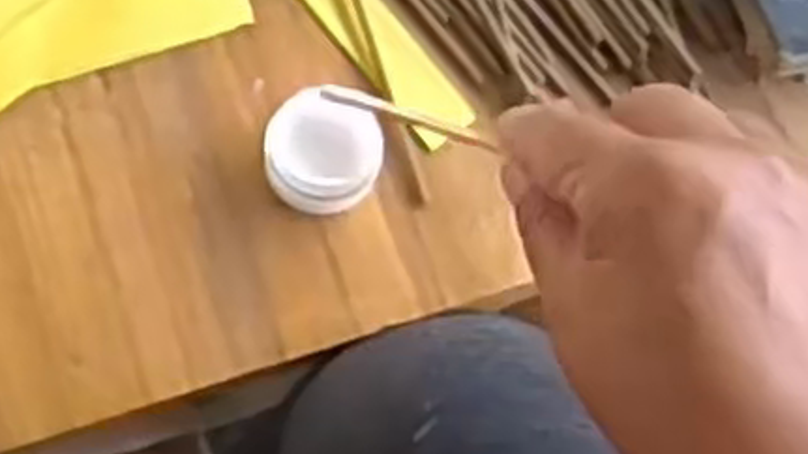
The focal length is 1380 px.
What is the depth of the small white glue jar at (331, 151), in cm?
44.2
